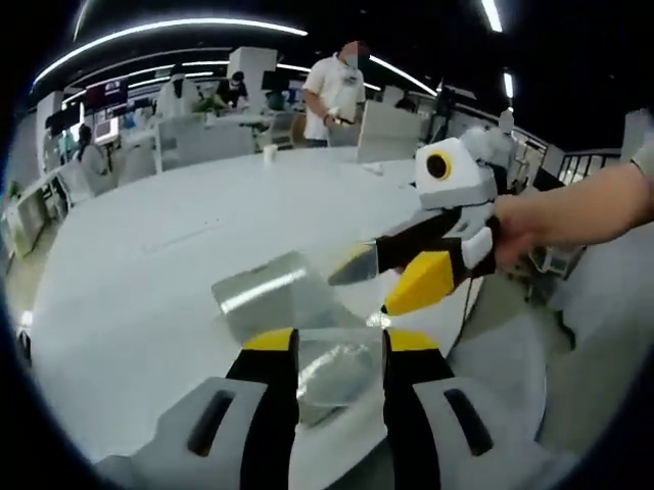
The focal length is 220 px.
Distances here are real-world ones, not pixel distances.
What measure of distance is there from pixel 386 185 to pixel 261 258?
71.1cm

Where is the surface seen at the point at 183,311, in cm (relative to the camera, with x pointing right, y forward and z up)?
(-26.8, 29.7, -13.1)

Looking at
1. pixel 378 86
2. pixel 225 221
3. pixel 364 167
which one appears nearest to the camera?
pixel 225 221

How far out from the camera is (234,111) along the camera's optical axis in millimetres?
2611

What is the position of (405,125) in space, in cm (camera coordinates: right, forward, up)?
(49.3, 133.6, 79.7)

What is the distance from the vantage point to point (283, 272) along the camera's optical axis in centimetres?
34.7

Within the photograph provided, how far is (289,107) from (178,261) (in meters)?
3.551

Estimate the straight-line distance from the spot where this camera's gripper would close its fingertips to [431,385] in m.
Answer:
0.078

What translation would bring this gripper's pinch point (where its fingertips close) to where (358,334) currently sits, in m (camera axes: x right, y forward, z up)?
(0.015, -0.010, -0.004)

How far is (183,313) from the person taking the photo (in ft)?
0.961

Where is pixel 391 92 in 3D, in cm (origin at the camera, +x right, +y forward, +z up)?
(132.6, 416.5, 341.9)

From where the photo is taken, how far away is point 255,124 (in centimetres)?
241.8

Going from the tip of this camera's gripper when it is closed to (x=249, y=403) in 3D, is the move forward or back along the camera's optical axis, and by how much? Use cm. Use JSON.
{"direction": "back", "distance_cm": 7.8}

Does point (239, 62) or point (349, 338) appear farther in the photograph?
point (239, 62)

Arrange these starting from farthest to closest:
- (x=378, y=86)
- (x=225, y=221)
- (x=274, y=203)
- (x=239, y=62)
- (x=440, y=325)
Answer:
(x=378, y=86), (x=239, y=62), (x=274, y=203), (x=225, y=221), (x=440, y=325)

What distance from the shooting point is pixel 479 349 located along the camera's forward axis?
0.862ft

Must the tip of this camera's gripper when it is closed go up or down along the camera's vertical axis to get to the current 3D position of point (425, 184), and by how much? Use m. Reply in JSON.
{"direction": "up", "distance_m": 0.103}

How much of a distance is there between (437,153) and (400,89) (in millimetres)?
5418

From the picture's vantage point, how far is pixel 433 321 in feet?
1.241

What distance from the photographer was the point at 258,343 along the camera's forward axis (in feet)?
0.281

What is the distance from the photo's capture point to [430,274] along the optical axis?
0.111 meters

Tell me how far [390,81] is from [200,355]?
5595 mm

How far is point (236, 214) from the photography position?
0.568 meters

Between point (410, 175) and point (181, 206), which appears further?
point (410, 175)

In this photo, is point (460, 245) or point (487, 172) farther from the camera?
point (487, 172)

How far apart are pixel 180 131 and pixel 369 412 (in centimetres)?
197.1

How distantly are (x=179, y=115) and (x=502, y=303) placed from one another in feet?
10.297
